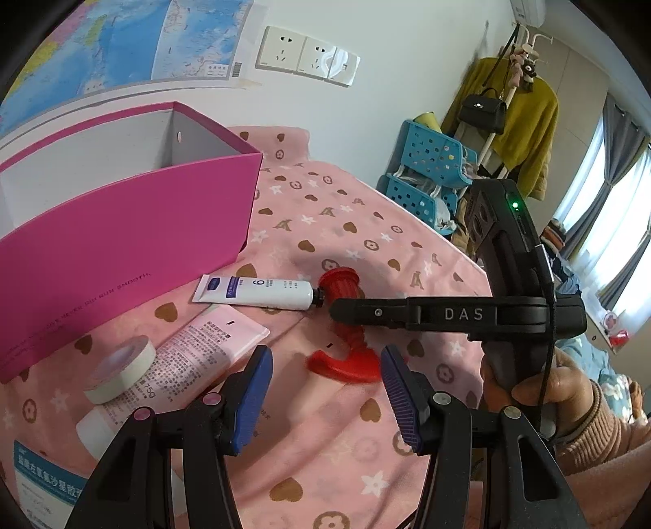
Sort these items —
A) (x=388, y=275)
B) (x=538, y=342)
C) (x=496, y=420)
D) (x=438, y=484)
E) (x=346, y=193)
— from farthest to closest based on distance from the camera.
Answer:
(x=346, y=193), (x=388, y=275), (x=538, y=342), (x=496, y=420), (x=438, y=484)

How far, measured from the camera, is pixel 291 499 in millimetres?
105

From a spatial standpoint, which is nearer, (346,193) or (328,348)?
(328,348)

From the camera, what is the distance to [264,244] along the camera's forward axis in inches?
9.74

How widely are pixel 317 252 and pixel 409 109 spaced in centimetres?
73.0

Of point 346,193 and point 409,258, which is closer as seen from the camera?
point 409,258

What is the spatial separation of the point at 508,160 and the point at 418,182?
46.6 cm

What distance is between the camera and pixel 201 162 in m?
0.126

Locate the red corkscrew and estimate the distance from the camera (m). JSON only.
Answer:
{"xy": [340, 283], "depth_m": 0.209}

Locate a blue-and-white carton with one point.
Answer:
(45,480)

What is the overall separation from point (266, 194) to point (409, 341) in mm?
258

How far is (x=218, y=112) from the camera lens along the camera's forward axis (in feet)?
1.036

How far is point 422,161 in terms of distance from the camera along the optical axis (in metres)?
0.720

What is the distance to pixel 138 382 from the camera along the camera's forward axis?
0.333 ft

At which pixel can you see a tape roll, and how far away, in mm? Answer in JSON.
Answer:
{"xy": [120, 368], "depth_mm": 96}

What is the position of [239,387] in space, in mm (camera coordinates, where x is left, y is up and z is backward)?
(33, -38, -85)

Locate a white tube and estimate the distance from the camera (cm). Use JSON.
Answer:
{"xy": [252, 291], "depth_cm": 18.6}

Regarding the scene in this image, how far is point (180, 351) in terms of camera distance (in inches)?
5.19

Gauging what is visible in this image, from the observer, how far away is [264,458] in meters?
0.119

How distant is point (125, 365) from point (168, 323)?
2.58 inches

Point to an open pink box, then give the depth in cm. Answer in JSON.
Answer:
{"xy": [122, 244], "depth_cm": 11.7}

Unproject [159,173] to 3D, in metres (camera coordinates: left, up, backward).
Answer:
(0.095, 0.064, -0.108)

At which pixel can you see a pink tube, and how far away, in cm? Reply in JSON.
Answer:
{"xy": [191, 354], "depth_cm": 13.3}
